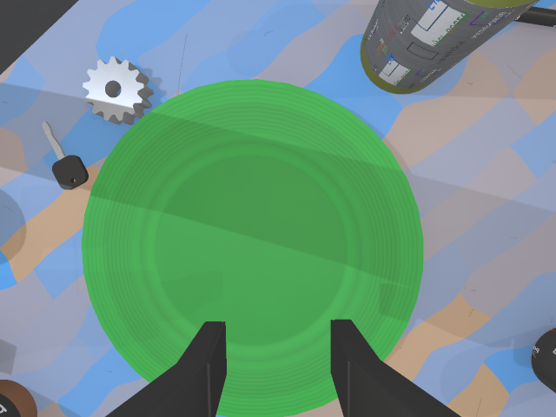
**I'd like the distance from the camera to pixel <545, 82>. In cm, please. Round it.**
about 23cm

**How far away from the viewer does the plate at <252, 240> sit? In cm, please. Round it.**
about 25cm

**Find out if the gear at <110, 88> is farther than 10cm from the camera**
yes

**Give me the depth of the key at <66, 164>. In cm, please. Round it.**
about 25cm

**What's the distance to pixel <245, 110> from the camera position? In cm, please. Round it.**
about 23cm

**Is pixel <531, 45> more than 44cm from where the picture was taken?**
no

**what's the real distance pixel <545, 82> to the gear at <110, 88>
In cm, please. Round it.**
about 33cm

